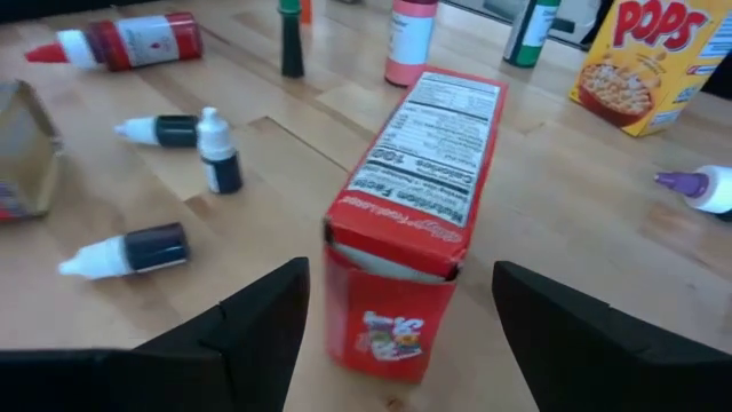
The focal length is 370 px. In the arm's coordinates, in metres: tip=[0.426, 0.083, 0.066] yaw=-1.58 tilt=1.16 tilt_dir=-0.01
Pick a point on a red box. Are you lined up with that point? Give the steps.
Red box: at (400, 216)
Going straight down, the gripper lands at: (403, 275)
Error right in the picture: about -0.001 m
Error up in the picture: about 0.009 m
Picture right, in the arm's axes = (cos(yaw), sin(yaw)) = (cos(-1.58), sin(-1.58)) = (-0.009, -1.000)
Picture up, in the arm's axes = (-sin(yaw), cos(yaw)) = (1.000, -0.009)
Move = error right * picture right + error up * picture up = -0.001 * (-0.009, -1.000) + 0.009 * (1.000, -0.009) = (0.009, 0.001) m
Goal = tip + move = (0.426, 0.083) + (0.009, 0.001) = (0.435, 0.084) m
Distance to move = sqrt(0.009^2 + 0.001^2) = 0.009 m
Lined up (within 0.02 m)? 0.009 < 0.02, so yes
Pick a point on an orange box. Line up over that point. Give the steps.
Orange box: at (661, 46)
Going straight down, the gripper lands at: (403, 275)
Error right in the picture: about 0.198 m
Error up in the picture: about 0.202 m
Picture right, in the arm's axes = (cos(yaw), sin(yaw)) = (cos(-1.58), sin(-1.58)) = (-0.009, -1.000)
Picture up, in the arm's axes = (-sin(yaw), cos(yaw)) = (1.000, -0.009)
Move = error right * picture right + error up * picture up = 0.198 * (-0.009, -1.000) + 0.202 * (1.000, -0.009) = (0.200, -0.200) m
Goal = tip + move = (0.426, 0.083) + (0.200, -0.200) = (0.626, -0.117) m
Distance to move = sqrt(0.200^2 + (-0.200)^2) = 0.283 m
Already lined up (within 0.02 m)? 0.283 >= 0.02, so no
